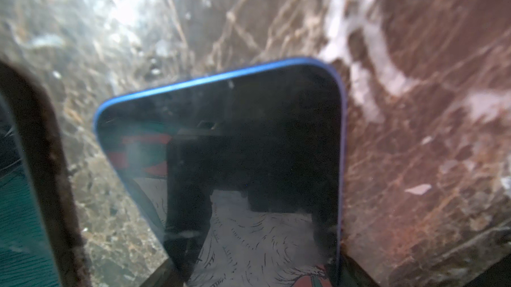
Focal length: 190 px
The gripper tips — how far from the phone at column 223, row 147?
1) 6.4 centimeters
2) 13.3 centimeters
1

